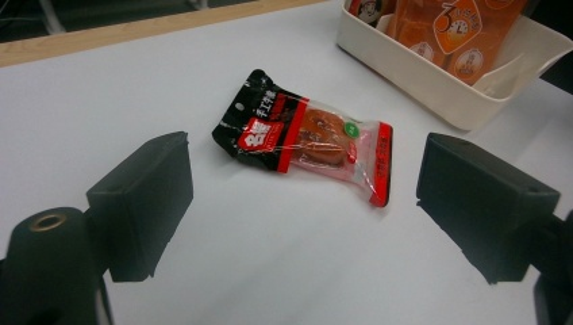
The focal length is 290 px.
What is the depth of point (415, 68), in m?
0.325
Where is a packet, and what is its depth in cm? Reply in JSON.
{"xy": [279, 130], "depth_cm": 25.5}
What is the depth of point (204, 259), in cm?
19.0
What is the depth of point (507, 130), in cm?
35.1
